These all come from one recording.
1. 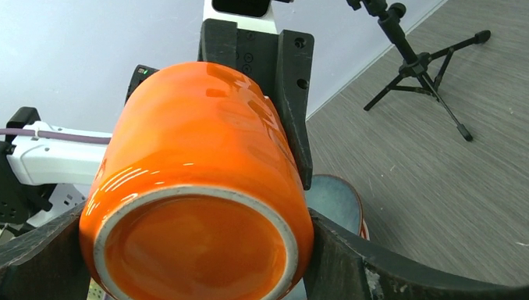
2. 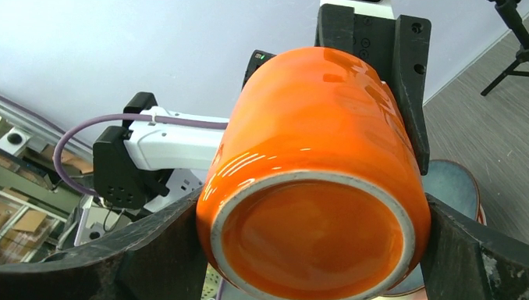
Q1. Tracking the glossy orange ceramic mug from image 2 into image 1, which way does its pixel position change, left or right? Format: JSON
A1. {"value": "left"}

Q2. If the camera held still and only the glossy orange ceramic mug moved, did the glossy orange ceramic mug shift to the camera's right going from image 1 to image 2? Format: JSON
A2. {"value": "yes"}

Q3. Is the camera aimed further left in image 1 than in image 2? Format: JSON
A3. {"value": "no"}

